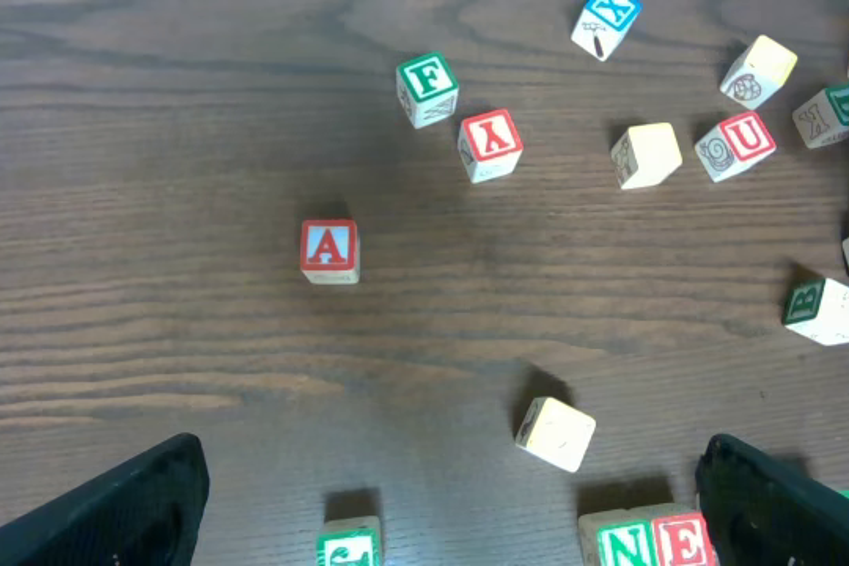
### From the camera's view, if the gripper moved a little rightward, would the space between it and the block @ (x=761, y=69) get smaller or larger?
smaller

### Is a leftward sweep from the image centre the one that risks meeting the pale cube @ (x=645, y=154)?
no

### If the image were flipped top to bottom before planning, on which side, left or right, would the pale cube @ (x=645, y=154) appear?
right

